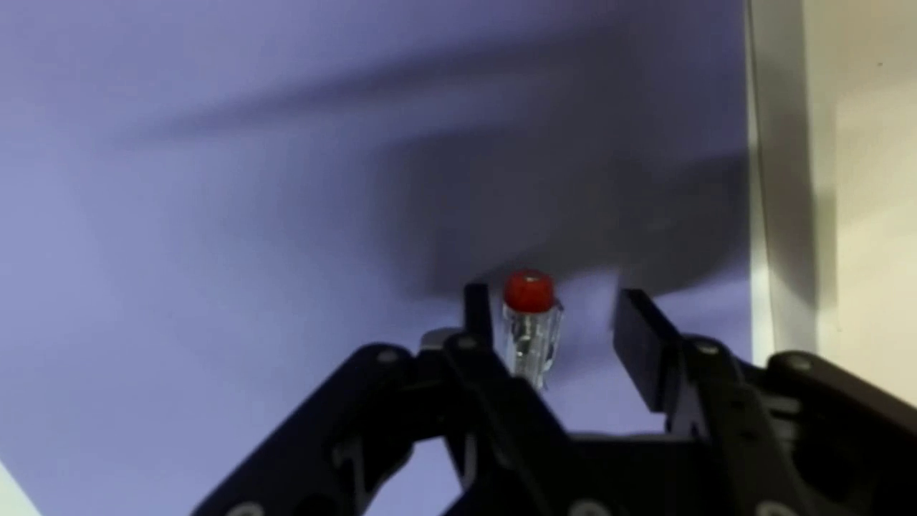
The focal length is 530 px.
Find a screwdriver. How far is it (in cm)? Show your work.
Location: (530, 330)
Edge pixels: (508, 329), (560, 332)
Size in the image = sqrt((560 - 508)**2 + (332 - 329)**2) = 52 px
Physical size ~ 1.8 cm
Distance = focal length * physical size / size in the image = 530 * 1.8 / 52 = 18.3 cm
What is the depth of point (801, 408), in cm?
11.3
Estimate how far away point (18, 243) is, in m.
0.151
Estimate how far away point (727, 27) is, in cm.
14.8
